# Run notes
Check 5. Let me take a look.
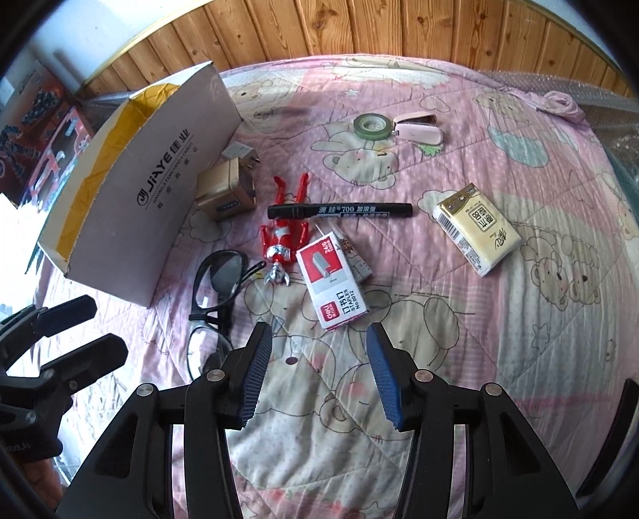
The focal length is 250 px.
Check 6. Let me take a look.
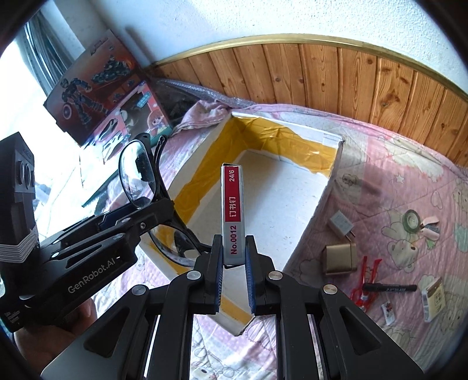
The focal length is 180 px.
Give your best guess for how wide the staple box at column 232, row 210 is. 1.4 cm
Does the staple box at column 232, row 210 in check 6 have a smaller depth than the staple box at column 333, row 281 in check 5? Yes
